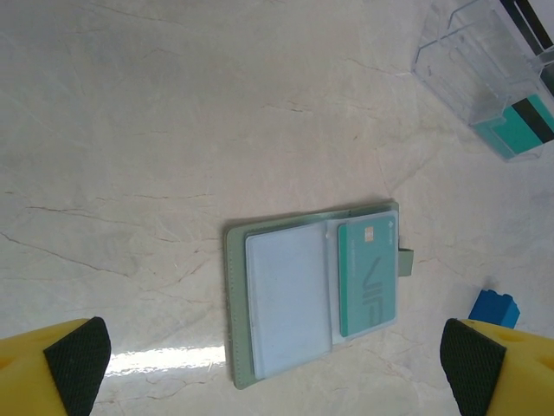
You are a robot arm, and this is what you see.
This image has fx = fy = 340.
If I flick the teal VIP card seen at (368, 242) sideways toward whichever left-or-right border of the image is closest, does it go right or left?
right
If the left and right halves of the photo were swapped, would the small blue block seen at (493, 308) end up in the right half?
no
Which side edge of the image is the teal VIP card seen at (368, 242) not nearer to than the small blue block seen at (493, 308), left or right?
right
